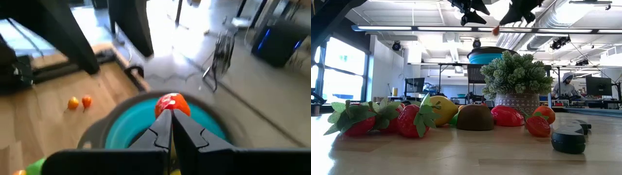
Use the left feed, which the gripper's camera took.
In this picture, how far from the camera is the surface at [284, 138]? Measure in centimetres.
148.7 cm, roughly.
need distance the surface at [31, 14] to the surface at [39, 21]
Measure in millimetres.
I'd say 7 mm.
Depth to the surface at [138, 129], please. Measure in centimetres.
The camera is 28.6 cm from the surface at [138, 129].
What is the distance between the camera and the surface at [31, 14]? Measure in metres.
Looks like 0.097 m.
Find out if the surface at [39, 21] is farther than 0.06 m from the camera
Yes.
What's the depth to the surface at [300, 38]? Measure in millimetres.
Close to 2001 mm.
